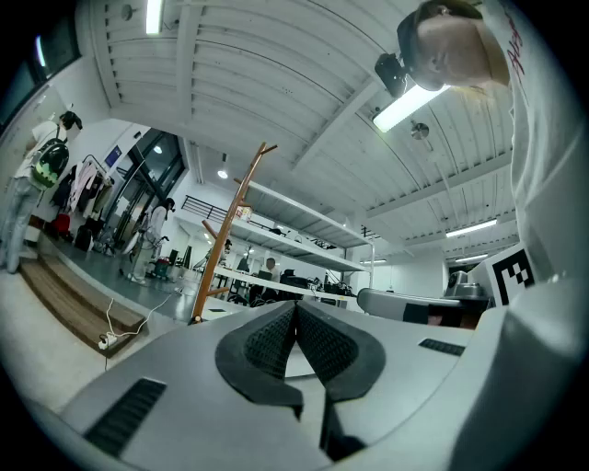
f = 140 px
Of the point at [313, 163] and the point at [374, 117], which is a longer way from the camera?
point at [313, 163]

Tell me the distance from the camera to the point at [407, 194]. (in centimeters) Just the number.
216

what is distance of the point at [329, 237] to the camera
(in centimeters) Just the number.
215

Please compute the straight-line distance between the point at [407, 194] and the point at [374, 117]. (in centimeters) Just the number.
183

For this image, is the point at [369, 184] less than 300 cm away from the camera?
Yes.

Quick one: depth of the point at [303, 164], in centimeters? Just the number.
198

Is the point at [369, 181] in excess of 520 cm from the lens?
No.

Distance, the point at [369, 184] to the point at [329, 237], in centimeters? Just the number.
124

